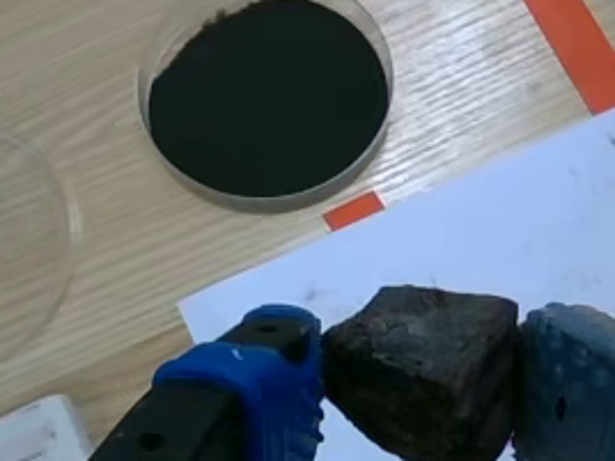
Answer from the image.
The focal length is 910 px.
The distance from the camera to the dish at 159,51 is thirty-four centimetres.
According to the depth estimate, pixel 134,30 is thirty-four centimetres from the camera.
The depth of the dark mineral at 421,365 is thirteen centimetres.
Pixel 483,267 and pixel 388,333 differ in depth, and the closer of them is pixel 388,333.
